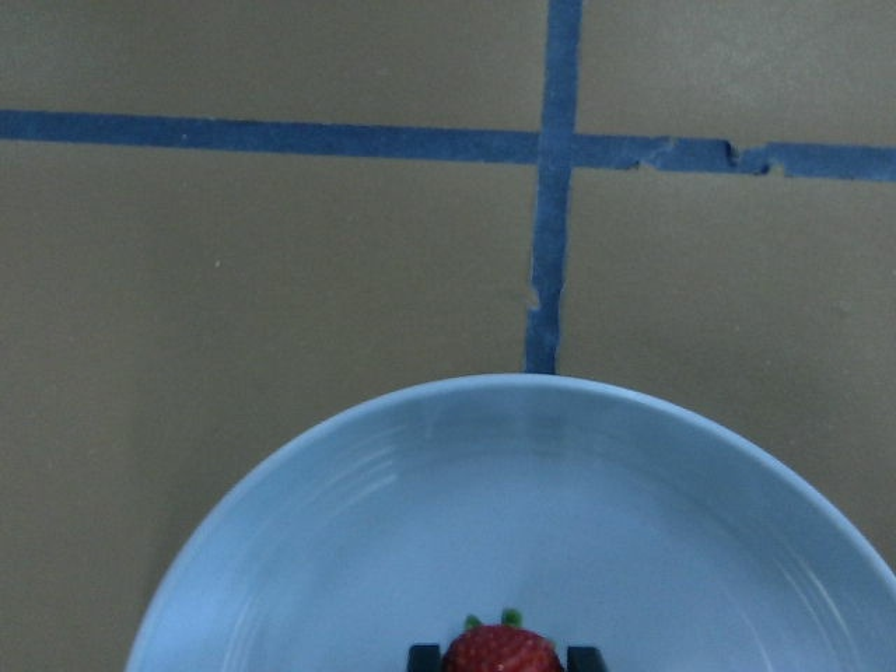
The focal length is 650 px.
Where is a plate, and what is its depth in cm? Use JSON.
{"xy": [592, 507], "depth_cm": 17.1}
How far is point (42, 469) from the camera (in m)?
0.194
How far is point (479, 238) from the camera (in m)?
0.185
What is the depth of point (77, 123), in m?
0.201
